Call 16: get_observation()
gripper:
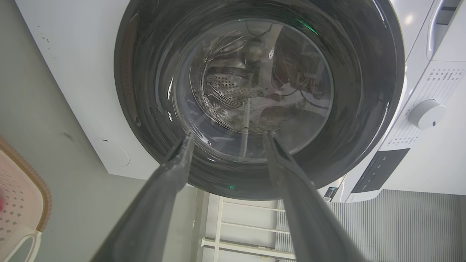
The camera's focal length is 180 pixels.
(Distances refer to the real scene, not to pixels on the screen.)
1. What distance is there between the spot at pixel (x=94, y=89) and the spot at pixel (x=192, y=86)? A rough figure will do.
0.23 m
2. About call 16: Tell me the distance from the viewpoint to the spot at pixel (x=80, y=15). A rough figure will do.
0.31 m
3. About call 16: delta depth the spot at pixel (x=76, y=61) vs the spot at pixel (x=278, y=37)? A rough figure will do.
0.08 m
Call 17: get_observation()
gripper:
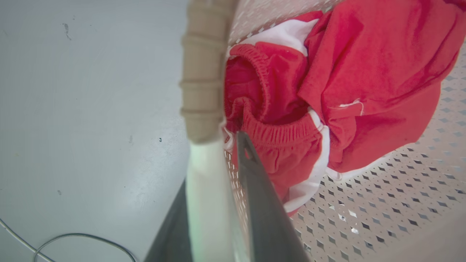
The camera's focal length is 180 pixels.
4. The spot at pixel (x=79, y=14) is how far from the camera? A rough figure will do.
0.36 m
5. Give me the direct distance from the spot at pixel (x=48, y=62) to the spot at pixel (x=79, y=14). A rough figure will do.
0.13 m
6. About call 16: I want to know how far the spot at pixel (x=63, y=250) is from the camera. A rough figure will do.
0.44 m
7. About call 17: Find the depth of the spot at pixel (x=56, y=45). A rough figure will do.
0.37 m
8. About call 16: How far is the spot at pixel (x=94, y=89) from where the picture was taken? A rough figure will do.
0.40 m
